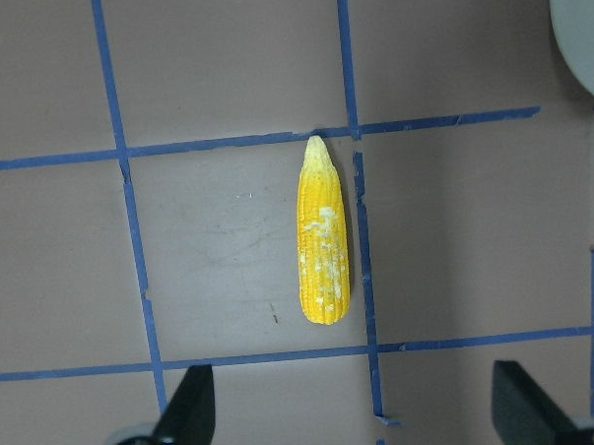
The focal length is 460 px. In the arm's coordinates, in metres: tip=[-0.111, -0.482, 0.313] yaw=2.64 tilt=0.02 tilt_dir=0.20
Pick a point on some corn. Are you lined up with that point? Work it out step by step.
Corn: pixel (323, 252)
Spot straight below the gripper: (334, 236)
Error right in the image ≈ -0.010 m
Error up in the image ≈ -0.015 m
Image right, in the arm's axes = (cos(yaw), sin(yaw)) = (cos(2.64), sin(2.64)) = (-0.877, 0.481)
Image up, in the arm's axes = (-sin(yaw), cos(yaw)) = (-0.481, -0.877)
Move = error right × image right + error up × image up = -0.010 × (-0.877, 0.481) + (-0.015) × (-0.481, -0.877) = (0.016, 0.008) m
New position = tip + move = (-0.111, -0.482) + (0.016, 0.008) = (-0.095, -0.474) m
Distance to move = √(0.016² + 0.008²) = 0.018 m
Lined up (within 0.02 m)? 0.018 < 0.02, so yes
